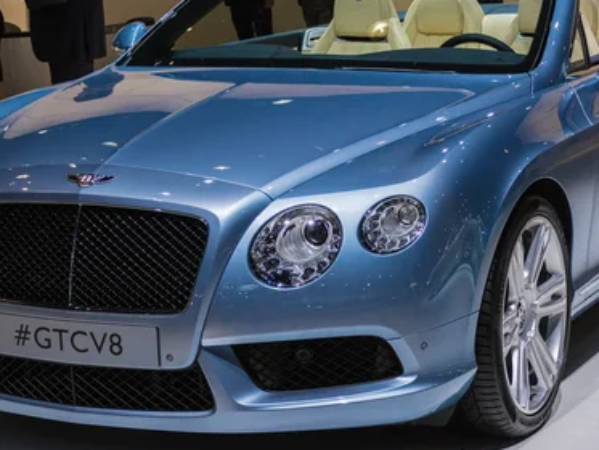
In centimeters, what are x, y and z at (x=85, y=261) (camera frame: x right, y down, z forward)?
(-46, 8, 338)

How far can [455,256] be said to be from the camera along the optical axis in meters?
3.33

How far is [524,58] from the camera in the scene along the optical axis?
13.7 feet

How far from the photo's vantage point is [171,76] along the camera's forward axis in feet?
14.4

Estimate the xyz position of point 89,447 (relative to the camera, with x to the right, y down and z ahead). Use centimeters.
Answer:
(-50, 53, 372)

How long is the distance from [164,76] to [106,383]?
124 cm

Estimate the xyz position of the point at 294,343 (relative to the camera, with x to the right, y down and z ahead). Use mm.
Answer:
(-10, 252, 3330)

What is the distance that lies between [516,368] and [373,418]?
49 centimetres

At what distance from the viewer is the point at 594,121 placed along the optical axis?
415cm

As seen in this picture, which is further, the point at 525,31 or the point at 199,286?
the point at 525,31

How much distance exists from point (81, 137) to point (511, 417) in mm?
1208

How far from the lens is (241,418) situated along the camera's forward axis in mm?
3320

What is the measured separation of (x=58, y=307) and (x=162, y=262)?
268 millimetres

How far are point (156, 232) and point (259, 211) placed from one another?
0.23m

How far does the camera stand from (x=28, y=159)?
142 inches

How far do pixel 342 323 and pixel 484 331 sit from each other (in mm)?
404

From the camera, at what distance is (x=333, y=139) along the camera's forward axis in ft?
11.6

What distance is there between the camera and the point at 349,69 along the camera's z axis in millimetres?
4271

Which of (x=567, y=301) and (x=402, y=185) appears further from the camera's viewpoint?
(x=567, y=301)

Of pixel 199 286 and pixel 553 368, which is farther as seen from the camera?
pixel 553 368

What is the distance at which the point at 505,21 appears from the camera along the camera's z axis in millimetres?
4767
